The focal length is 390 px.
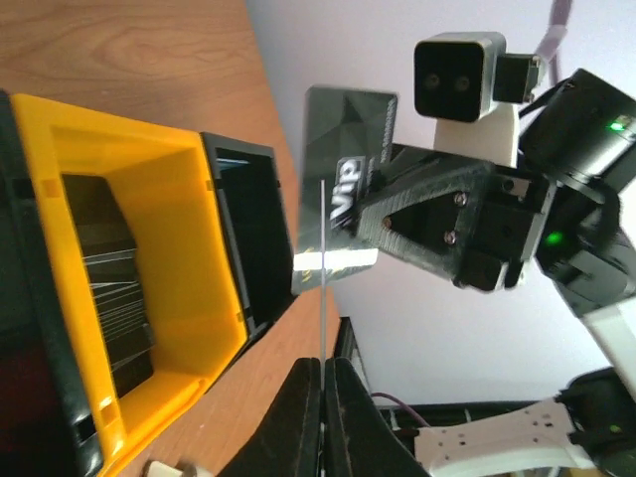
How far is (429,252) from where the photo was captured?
0.203m

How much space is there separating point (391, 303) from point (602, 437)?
438 millimetres

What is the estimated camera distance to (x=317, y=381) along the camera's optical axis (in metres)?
0.081

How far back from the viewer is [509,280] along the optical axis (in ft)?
0.695

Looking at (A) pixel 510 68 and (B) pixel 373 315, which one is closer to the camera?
(A) pixel 510 68

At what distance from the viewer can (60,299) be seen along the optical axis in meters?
0.139

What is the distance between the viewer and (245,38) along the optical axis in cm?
54.6

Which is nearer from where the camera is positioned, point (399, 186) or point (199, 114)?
point (399, 186)

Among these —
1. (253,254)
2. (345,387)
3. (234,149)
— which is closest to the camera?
(345,387)

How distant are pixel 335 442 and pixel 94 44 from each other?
0.321m

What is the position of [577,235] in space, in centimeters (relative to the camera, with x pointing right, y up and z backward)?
(18.2, 0.3, -26.7)

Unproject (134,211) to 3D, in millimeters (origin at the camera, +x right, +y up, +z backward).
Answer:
(-120, 19, -258)

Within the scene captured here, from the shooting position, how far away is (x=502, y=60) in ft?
0.639

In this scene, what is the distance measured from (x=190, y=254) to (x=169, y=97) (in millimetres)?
179

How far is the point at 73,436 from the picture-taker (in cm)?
13.7

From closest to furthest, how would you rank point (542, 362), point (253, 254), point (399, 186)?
point (399, 186), point (253, 254), point (542, 362)

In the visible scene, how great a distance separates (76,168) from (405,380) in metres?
0.836

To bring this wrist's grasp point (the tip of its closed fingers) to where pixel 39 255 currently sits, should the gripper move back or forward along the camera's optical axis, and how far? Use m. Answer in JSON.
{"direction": "forward", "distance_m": 0.040}

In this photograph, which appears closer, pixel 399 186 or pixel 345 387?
pixel 345 387

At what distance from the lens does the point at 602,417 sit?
0.404 metres

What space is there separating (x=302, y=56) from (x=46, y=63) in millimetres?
457

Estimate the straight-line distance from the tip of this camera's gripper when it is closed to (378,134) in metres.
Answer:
0.114

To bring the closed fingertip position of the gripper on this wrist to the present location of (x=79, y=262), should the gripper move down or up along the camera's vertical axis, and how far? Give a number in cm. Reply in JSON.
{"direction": "up", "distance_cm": 2.6}

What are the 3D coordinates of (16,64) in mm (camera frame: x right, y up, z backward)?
(-170, 100, -219)

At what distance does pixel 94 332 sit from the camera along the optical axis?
0.487 ft

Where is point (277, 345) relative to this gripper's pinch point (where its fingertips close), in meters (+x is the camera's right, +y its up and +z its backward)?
(-0.048, -0.098, -0.395)

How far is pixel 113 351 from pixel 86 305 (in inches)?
3.73
